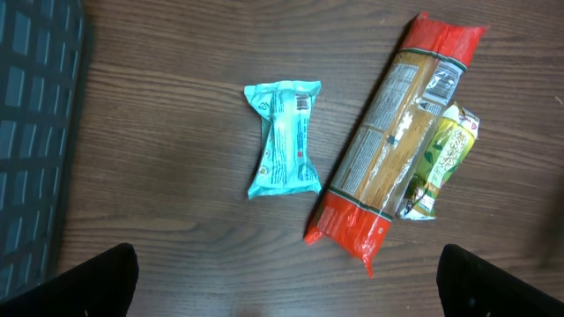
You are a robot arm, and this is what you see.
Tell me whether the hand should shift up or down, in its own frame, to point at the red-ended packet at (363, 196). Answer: down
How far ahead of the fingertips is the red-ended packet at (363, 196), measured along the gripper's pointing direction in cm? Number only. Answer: 18.1
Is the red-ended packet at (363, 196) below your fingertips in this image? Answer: no
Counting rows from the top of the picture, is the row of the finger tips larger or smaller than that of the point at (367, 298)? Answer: smaller
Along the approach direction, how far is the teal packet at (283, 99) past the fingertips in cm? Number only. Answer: 22.9
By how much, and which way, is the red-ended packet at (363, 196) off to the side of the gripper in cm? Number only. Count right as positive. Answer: 8.4
